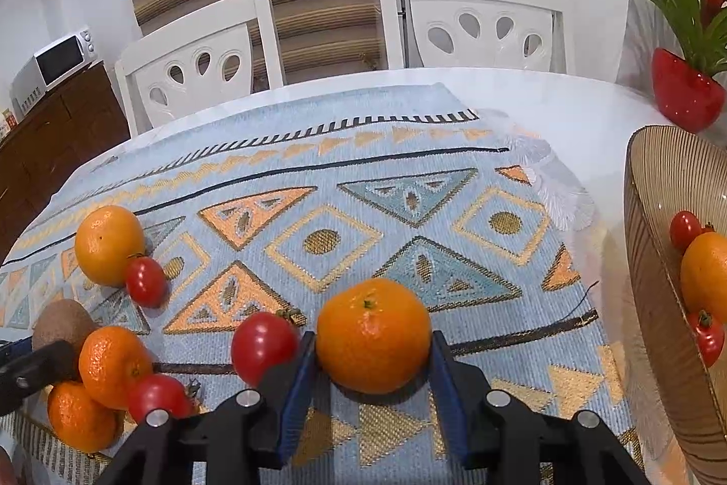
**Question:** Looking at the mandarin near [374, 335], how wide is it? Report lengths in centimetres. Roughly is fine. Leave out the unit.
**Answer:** 4

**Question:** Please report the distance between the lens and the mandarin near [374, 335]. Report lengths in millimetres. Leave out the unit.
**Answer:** 100

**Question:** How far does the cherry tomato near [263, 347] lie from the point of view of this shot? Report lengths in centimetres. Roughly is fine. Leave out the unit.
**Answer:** 11

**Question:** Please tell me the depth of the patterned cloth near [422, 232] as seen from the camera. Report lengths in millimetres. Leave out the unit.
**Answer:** 161

